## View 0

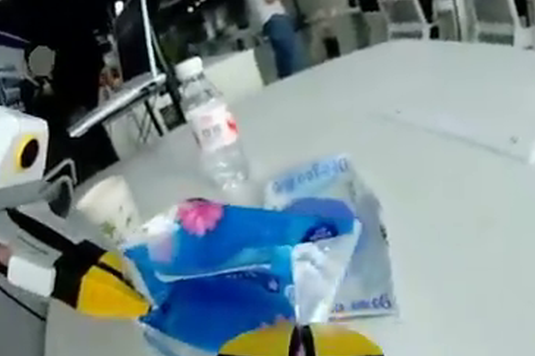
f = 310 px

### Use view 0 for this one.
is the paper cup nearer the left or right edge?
Left

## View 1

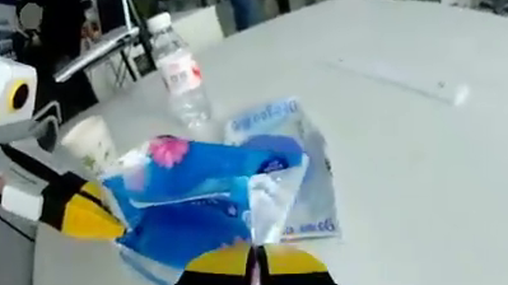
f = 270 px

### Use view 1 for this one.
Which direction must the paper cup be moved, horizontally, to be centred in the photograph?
Right

